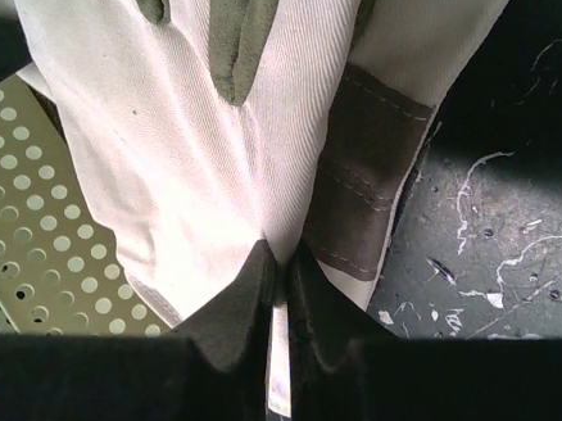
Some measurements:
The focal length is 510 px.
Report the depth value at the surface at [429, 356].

0.033 m.

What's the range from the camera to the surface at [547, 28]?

0.112 m.

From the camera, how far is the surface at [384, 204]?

0.153 m.

